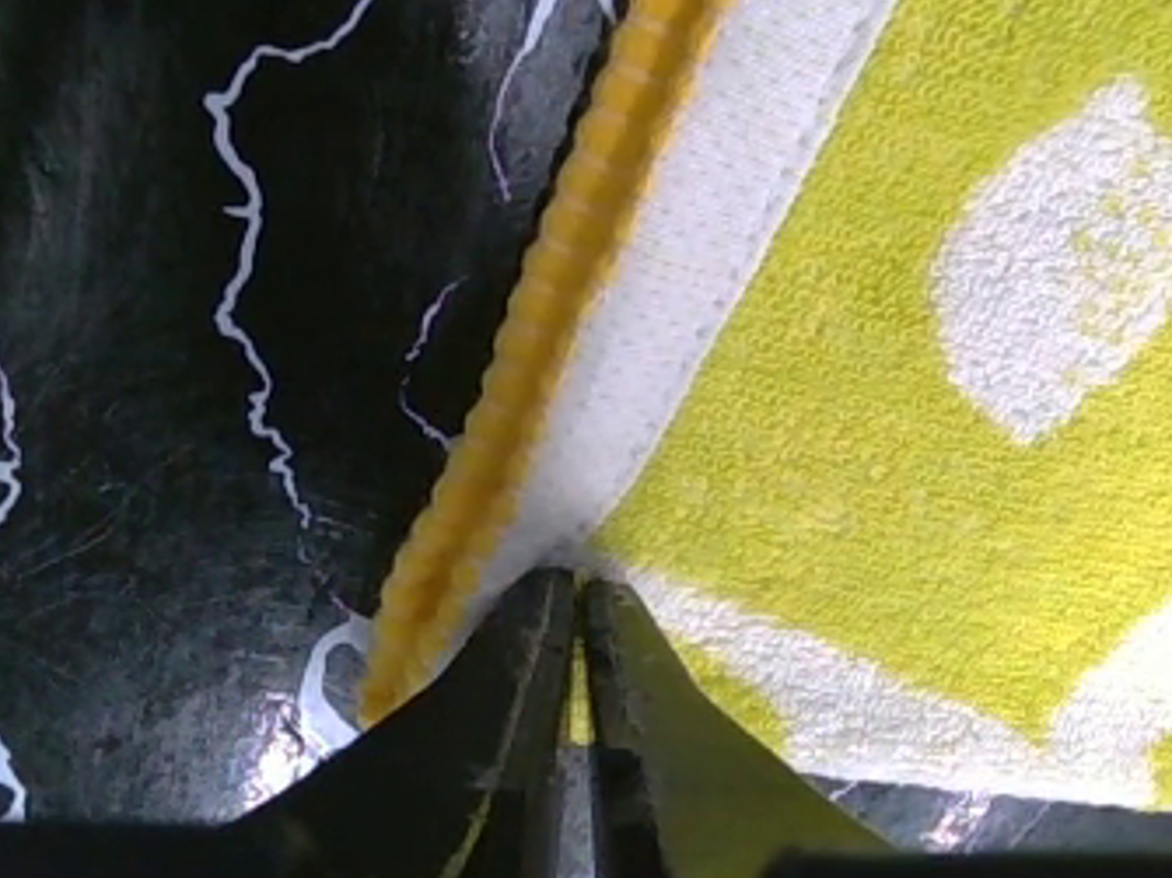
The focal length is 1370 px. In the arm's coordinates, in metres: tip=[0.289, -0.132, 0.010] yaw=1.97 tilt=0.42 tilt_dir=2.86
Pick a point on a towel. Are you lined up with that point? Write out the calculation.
Towel: at (1110, 348)
Going straight down, the gripper lands at: (565, 616)
Offset right in the image ≈ 0.061 m
Offset up in the image ≈ 0.026 m
Image right, in the arm's axes = (cos(yaw), sin(yaw)) = (cos(1.97), sin(1.97)) = (-0.389, 0.921)
Image up, in the arm's axes = (-sin(yaw), cos(yaw)) = (-0.921, -0.389)
Move = offset right × image right + offset up × image up = 0.061 × (-0.389, 0.921) + 0.026 × (-0.921, -0.389) = (-0.048, 0.046) m
New position = tip + move = (0.289, -0.132) + (-0.048, 0.046) = (0.241, -0.086) m
Distance to move = √((-0.048)² + 0.046²) = 0.066 m
Lined up (within 0.02 m)? 0.066 ≥ 0.02, so no
